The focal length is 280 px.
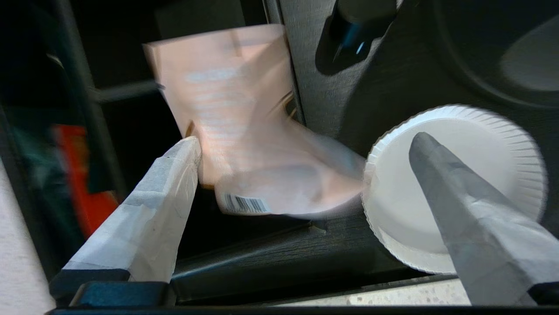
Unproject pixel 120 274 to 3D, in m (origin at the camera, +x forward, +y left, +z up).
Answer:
(0.068, 0.039, -0.027)

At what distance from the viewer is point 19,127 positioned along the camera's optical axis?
115mm

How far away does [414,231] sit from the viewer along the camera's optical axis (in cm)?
19.4

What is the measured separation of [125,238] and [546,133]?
23.4 cm

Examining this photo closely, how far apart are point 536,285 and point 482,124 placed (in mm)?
141

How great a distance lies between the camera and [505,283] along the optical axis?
6.9cm

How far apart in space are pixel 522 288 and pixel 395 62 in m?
0.15

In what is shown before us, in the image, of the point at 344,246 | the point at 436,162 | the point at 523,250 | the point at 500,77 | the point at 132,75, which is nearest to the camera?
the point at 523,250

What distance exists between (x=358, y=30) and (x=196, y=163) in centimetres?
10.3

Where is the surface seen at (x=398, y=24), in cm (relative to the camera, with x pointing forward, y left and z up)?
(17.2, -7.2, 8.3)

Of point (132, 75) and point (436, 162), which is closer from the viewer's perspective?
point (436, 162)

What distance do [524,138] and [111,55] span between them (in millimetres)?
232

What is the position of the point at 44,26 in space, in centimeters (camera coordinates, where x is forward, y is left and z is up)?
(12.2, 10.2, 5.9)

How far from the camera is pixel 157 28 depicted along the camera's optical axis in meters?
0.17

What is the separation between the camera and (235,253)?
0.13 metres

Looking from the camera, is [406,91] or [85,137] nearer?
[85,137]

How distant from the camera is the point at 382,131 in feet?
0.61

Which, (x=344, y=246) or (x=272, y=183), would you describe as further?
(x=344, y=246)

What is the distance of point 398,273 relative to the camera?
7.94 inches

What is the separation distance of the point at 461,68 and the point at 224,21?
14.7 cm

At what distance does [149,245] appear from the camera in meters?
0.08

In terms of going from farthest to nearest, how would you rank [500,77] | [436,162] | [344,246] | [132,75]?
[344,246] > [500,77] > [132,75] > [436,162]

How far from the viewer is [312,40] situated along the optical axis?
17.9 cm
